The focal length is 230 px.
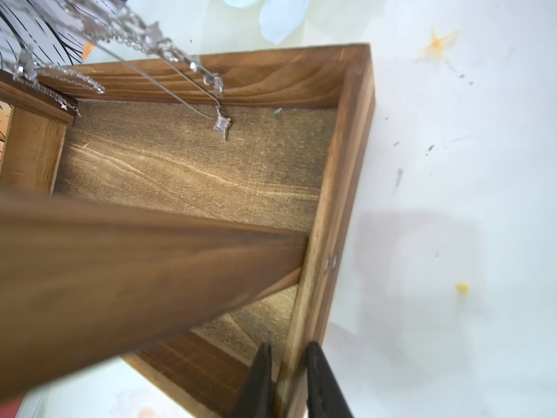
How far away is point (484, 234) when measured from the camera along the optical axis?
0.306 ft

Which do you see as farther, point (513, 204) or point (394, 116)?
point (394, 116)

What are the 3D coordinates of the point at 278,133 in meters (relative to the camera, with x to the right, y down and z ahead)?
(0.000, -0.040, 0.135)

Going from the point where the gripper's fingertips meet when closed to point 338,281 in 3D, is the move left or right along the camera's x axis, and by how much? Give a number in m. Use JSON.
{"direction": "right", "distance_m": 0.026}

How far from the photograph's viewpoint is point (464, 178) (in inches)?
3.89

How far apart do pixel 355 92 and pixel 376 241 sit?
0.208 feet

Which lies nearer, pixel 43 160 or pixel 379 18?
pixel 379 18

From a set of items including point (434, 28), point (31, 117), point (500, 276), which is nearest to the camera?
point (500, 276)

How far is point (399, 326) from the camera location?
0.102 meters

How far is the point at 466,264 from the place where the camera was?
95 millimetres

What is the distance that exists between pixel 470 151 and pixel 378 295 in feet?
0.236

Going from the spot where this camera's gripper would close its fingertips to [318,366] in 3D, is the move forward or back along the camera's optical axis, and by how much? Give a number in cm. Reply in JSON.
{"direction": "back", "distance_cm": 1.9}

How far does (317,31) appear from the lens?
5.47 inches

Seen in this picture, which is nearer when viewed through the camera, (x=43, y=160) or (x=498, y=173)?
(x=498, y=173)

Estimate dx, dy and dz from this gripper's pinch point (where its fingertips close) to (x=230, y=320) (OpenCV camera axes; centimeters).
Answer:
(-3.2, 0.5, 3.9)

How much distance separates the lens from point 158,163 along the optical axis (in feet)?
0.593

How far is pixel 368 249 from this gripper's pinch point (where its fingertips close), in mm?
56

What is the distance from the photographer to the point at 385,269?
10.8 centimetres

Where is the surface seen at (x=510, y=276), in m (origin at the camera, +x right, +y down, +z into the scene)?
(0.093, 0.025, 0.088)

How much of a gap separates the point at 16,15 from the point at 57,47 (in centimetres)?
3.3

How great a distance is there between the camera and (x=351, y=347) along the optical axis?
4.33 inches

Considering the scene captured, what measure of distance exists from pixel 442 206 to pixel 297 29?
125mm

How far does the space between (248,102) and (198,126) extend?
0.045 m

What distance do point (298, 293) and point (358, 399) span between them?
67 millimetres

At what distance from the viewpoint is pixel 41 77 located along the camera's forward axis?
0.214 metres

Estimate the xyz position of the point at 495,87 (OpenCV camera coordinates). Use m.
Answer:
(0.093, -0.048, 0.098)

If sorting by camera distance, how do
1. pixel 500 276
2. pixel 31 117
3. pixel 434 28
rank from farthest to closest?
pixel 31 117
pixel 434 28
pixel 500 276
